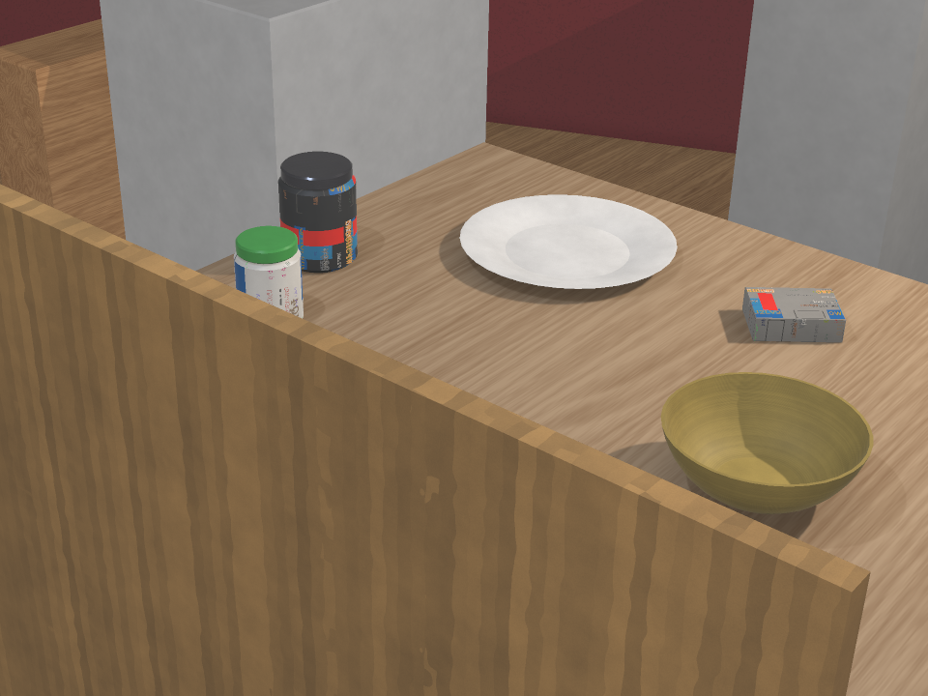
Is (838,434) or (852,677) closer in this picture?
(852,677)

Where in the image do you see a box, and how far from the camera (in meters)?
(793, 314), 1.513 meters

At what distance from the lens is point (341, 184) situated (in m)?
1.60

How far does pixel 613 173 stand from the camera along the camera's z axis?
152.06 inches

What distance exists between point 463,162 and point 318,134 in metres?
0.64

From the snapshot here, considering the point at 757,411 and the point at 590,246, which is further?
the point at 590,246

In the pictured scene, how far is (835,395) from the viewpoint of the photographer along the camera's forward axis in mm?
1306

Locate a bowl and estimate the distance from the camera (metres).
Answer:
(765, 440), 1.333 metres

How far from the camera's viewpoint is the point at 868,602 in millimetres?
1153

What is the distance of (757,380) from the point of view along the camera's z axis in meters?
1.34

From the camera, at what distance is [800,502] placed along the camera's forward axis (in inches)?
47.31

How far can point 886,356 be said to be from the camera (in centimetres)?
149.8

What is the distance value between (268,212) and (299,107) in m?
0.19

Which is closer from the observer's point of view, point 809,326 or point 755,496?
point 755,496

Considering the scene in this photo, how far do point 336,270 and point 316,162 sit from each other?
0.406 feet

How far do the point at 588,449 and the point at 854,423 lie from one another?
22.71 inches

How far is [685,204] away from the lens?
3.69 meters

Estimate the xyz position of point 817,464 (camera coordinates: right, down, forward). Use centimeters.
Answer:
(31.9, 10.5, 129.9)

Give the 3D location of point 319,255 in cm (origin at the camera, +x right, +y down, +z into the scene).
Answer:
(-16.3, -10.4, 162.2)
